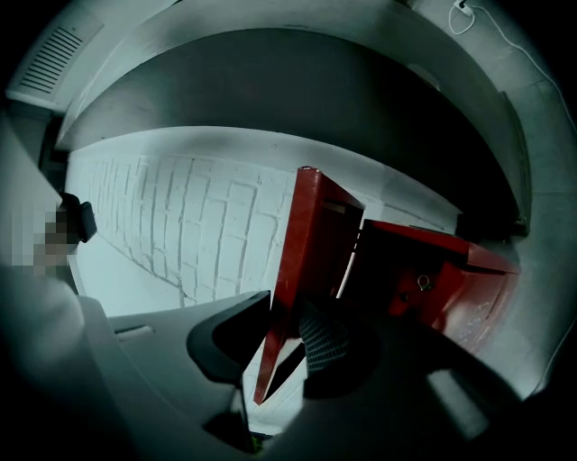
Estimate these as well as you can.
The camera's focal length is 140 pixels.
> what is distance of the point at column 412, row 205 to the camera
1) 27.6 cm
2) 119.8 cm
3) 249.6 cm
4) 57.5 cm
1) 27.6 cm
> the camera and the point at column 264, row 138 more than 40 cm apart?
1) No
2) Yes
1) No
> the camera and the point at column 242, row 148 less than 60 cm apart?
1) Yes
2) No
1) Yes
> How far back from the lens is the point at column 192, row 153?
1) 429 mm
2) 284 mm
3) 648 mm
2) 284 mm
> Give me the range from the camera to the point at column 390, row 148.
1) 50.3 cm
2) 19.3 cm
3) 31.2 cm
2) 19.3 cm
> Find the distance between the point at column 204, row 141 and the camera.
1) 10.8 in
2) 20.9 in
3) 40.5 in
1) 10.8 in
